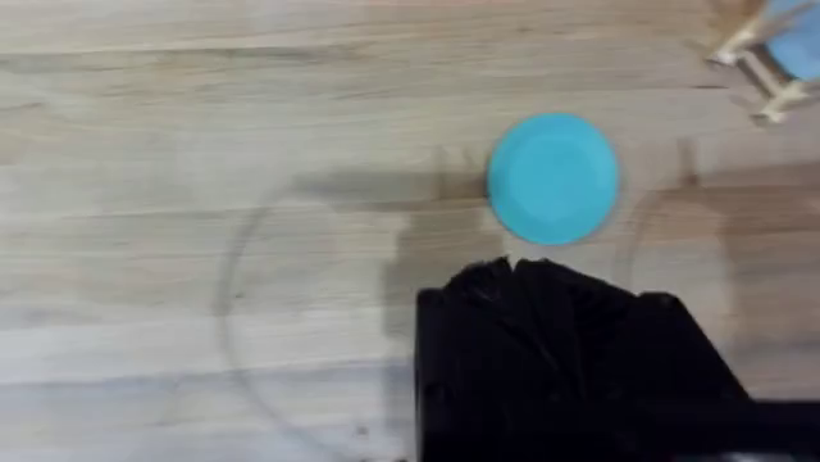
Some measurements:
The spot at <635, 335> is 11.8 inches above the table.
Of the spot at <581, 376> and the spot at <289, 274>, the spot at <581, 376> is higher.
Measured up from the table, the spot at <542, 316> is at 11.4 inches.
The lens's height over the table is 16.3 inches.
